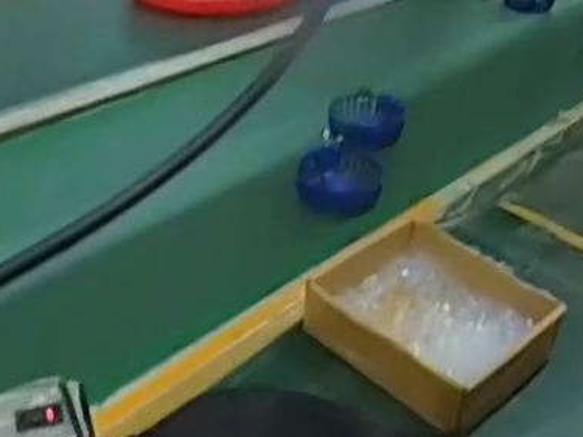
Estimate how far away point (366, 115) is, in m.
0.961
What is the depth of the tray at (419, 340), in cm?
68.5
